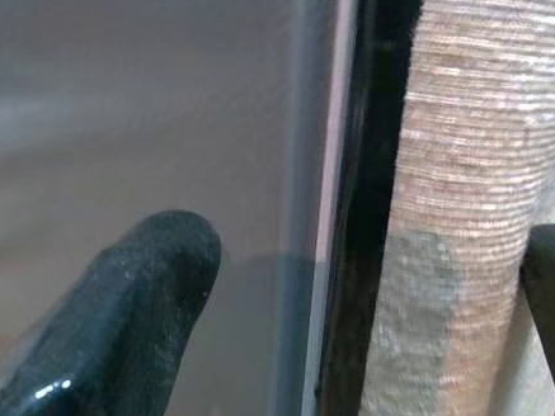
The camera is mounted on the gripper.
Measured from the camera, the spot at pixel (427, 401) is 102 mm away.
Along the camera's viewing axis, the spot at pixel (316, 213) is 113 mm out.
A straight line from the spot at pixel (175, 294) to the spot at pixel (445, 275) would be 47 mm long.
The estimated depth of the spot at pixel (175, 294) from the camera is 85 mm.
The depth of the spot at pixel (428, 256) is 91 mm.
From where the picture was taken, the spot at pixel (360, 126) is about 89 mm away.
